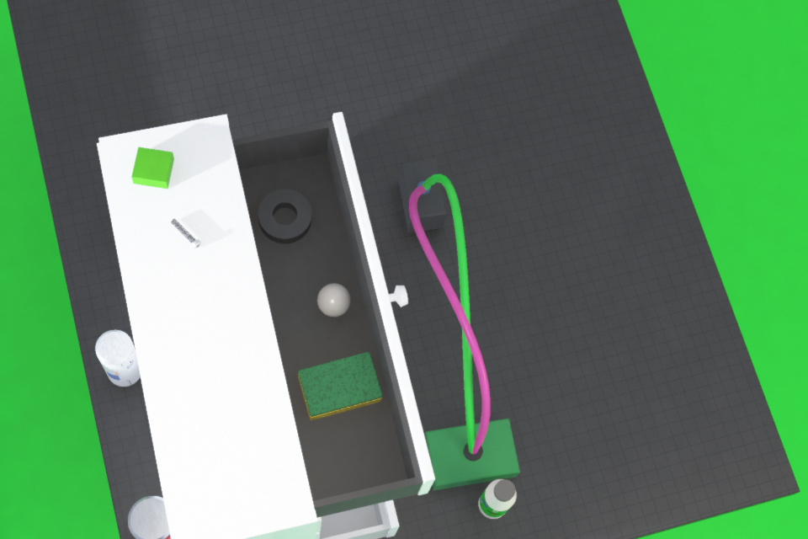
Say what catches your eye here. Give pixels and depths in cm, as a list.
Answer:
- can (149, 519): 185.2 cm

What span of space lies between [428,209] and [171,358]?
64.9cm

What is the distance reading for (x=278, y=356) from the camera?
1579 mm

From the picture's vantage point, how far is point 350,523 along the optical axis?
1.977 metres

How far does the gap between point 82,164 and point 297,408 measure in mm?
703

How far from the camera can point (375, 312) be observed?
164.1cm

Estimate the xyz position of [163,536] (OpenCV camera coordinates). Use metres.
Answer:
(-0.334, 0.372, 1.847)

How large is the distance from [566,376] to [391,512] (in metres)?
0.384

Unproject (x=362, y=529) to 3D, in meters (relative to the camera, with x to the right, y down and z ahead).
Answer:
(-0.060, 0.371, 1.897)

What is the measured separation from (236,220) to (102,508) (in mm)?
1167

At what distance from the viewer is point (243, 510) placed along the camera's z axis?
1516mm

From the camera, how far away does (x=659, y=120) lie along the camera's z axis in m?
2.256

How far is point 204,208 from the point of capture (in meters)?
1.633

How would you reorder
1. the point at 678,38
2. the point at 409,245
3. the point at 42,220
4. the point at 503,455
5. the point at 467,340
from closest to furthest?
the point at 467,340 → the point at 503,455 → the point at 409,245 → the point at 42,220 → the point at 678,38

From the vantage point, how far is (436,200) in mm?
2106

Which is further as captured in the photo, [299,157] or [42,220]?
[42,220]

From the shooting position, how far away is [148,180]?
63.78 inches

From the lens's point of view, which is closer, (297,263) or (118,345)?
(297,263)
